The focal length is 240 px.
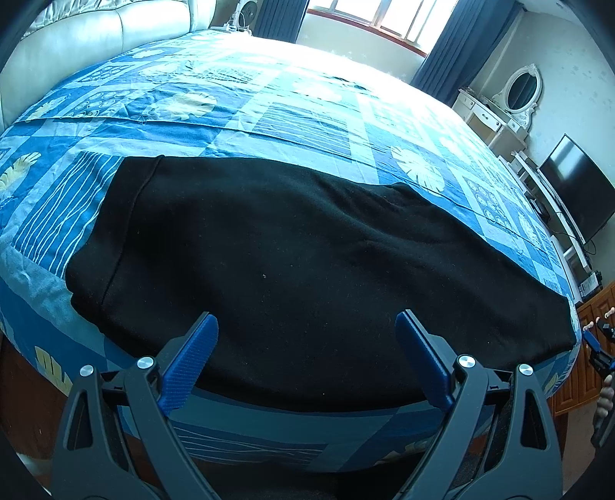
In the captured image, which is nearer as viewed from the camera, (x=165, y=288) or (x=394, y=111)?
(x=165, y=288)

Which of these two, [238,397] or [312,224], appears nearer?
[238,397]

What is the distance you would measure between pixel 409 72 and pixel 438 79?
0.39m

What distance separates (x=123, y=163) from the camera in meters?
0.16

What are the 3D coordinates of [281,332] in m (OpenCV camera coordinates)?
(-0.015, 0.048, 0.131)

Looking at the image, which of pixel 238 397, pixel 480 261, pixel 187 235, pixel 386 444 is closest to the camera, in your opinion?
pixel 238 397

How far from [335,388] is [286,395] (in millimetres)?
29

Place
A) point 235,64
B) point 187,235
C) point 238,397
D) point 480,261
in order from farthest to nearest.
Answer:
point 235,64 > point 480,261 > point 187,235 > point 238,397

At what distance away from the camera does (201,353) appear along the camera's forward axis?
88 mm

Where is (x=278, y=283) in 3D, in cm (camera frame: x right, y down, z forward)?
(-1.8, 2.1, 14.7)

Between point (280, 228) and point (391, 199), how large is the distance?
144 millimetres

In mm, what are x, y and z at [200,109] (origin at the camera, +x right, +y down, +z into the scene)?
(-169, -221, 302)

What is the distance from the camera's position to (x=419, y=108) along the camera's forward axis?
75.6 centimetres

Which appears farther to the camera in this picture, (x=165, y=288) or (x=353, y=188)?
(x=353, y=188)

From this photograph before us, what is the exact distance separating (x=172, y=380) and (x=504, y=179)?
1.08 m

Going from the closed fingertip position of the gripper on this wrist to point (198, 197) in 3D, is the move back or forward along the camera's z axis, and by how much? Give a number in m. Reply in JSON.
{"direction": "forward", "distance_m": 0.028}

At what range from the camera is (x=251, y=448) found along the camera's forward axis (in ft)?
0.48

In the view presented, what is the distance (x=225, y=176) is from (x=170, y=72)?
52.7 centimetres

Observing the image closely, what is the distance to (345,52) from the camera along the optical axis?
2.14 metres

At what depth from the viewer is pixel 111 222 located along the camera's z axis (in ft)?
0.44

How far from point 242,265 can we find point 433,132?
0.74 meters

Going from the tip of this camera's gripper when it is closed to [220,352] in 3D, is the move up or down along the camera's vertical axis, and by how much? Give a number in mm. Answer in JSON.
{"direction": "down", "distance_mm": 23}

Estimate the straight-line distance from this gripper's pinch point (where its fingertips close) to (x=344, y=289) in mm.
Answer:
39

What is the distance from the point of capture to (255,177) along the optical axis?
191mm

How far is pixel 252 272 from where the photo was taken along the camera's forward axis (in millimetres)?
145

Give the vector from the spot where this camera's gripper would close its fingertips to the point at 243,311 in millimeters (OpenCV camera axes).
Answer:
(-37, 2, 1)

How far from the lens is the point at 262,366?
118mm
